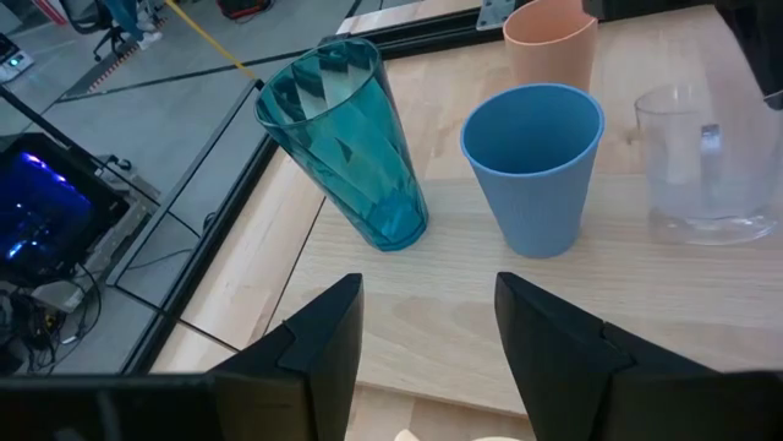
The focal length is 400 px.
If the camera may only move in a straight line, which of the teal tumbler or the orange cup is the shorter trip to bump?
The teal tumbler.

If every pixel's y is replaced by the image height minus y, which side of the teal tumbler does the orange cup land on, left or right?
Right.

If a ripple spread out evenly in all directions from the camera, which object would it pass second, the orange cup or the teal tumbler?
The orange cup.

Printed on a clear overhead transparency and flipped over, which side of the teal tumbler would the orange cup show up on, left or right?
Left.

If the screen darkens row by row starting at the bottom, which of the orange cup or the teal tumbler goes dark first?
The teal tumbler.

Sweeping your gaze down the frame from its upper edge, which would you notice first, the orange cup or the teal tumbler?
The orange cup.

